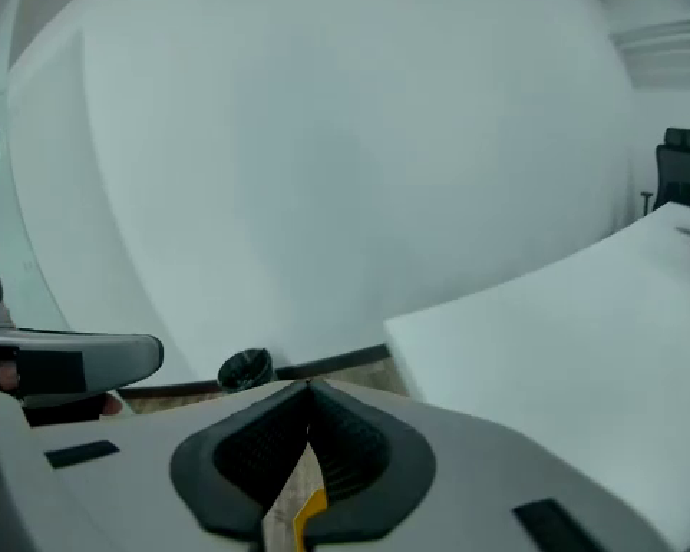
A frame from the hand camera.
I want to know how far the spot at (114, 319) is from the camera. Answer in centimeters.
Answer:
76.3 cm from the camera.
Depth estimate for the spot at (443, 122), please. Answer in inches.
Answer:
Somewhere near 29.4 in.
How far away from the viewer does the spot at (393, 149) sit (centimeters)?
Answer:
Approximately 76.1 cm.
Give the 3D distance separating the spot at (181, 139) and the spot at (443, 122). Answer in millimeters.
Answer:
Close to 1037 mm.
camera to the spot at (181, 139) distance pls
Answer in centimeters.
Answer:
Maybe 59.2 cm.
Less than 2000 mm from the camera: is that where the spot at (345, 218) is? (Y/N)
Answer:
Y
